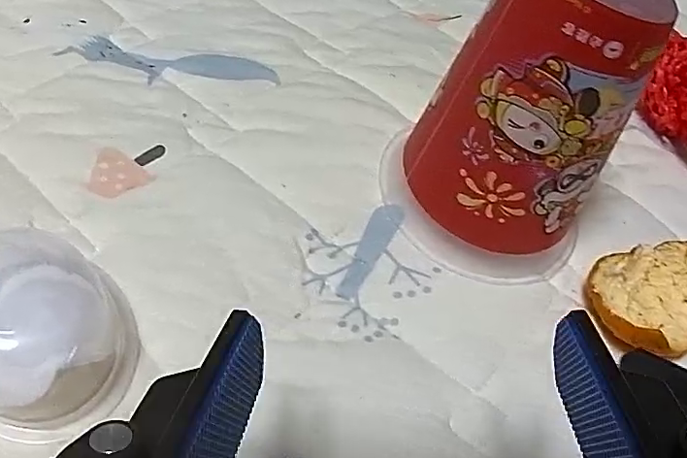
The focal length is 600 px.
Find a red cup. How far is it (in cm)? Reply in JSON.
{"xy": [542, 94], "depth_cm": 18.1}
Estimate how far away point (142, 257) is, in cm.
19.2
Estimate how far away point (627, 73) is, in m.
0.174
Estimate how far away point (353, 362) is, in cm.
19.1
